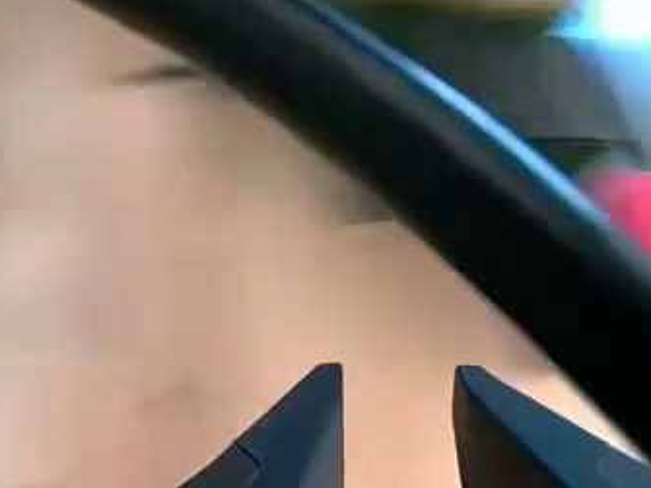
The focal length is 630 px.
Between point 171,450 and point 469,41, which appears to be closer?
point 469,41

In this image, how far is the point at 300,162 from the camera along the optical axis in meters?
0.490

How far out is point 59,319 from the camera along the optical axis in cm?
37.3

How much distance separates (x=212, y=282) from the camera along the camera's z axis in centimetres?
41.8

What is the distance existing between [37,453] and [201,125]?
9.84 inches

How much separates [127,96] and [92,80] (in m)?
0.026

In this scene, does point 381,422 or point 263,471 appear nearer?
point 263,471

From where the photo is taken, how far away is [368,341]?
1.445ft

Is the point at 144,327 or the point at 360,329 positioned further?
the point at 360,329

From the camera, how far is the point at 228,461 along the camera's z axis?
6.9 centimetres

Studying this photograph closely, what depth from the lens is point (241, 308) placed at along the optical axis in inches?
16.44

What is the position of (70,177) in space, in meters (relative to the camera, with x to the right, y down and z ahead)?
(-0.165, -0.043, 0.416)

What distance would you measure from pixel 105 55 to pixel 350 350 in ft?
0.911

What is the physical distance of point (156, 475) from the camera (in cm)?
35.2

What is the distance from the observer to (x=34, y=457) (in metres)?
0.335

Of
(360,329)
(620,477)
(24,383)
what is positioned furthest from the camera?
(360,329)

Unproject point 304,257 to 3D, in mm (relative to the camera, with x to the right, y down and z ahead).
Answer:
(-15, 10, 452)

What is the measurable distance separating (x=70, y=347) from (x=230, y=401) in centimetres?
9.9

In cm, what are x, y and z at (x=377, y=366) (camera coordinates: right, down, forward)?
(3.7, 8.6, 43.4)

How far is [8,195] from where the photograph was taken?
0.396 metres

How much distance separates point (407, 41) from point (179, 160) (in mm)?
228

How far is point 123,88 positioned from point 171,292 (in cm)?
16.0

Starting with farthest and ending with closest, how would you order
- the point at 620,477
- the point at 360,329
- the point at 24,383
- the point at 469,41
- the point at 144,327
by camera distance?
1. the point at 360,329
2. the point at 144,327
3. the point at 24,383
4. the point at 469,41
5. the point at 620,477
